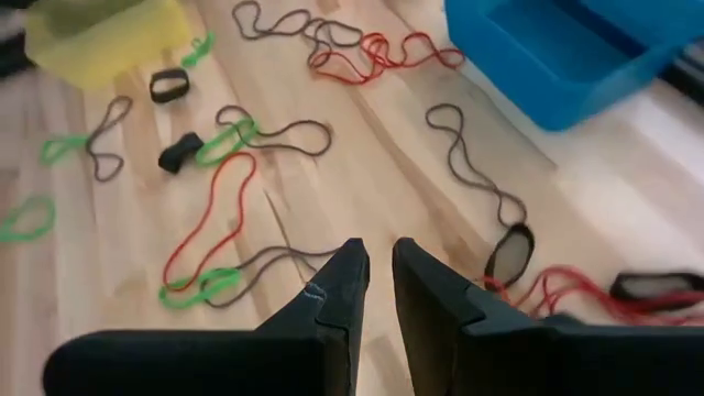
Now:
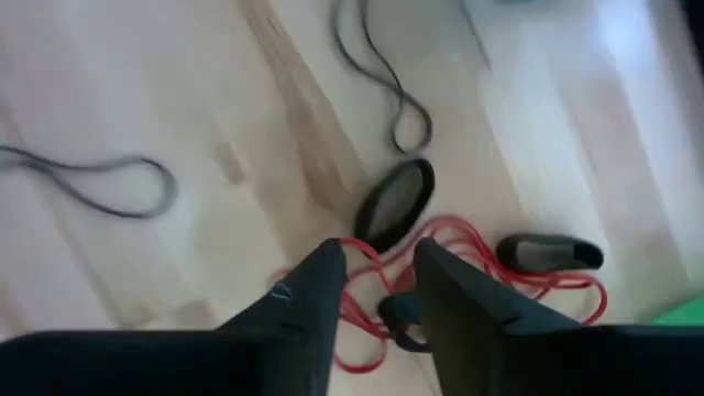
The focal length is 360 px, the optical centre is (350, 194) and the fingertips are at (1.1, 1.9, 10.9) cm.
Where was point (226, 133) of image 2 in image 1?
[394, 227]
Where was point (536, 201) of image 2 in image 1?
[632, 249]
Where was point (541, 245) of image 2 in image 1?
[647, 278]
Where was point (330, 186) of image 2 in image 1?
[462, 252]
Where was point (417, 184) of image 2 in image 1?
[525, 245]
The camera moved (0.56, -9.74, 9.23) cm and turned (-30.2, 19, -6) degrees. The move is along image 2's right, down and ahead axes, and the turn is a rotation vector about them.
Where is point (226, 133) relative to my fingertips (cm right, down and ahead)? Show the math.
Match in image 1: (394, 227)
Lens distortion: small
Corrected for the turn = (394, 227) rotated by (30.2, -19, 6) degrees = (276, 22)
Parallax in y = 22 - 133 = -111 px
Pixels from centre = 22 - 194 = -172 px
Depth = (focal length * move down - pixels from centre * move ahead) / parallax = (360 * (-9.74) - (-172) * 9.23) / (-111) = (-3506.4 - (-1587.56)) / (-111) = -1918.84 / (-111) = 17.3 cm
Right of the camera = (x - centre x) * depth / focal length = (226 - 350) * 17.3 / 360 = -6.0 cm
Down from the camera = (y - centre y) * depth / focal length = (133 - 194) * 17.3 / 360 = -2.9 cm
Offset = (right, down, depth) - fingertips = (-6.0, -2.9, 17.3) - (1.1, 1.9, 10.9) = (-7.1, -4.8, 6.4) cm
Between the fingers? no
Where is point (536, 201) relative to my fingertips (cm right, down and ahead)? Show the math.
Match in image 1: (632, 249)
Lens distortion: small
Corrected for the turn = (632, 249) rotated by (30.2, -19, 6) degrees = (484, 79)
Parallax in y = 79 - 201 = -122 px
Pixels from centre = 79 - 194 = -115 px
Depth = (focal length * move down - pixels from centre * move ahead) / parallax = (360 * (-9.74) - (-115) * 9.23) / (-122) = (-3506.4 - (-1061.45)) / (-122) = -2444.95 / (-122) = 20.0 cm
Right of the camera = (x - centre x) * depth / focal length = (536 - 350) * 20.0 / 360 = 10.3 cm
Down from the camera = (y - centre y) * depth / focal length = (201 - 194) * 20.0 / 360 = 0.4 cm
Offset = (right, down, depth) - fingertips = (10.3, 0.4, 20.0) - (1.1, 1.9, 10.9) = (9.2, -1.5, 9.1) cm
Between the fingers? no
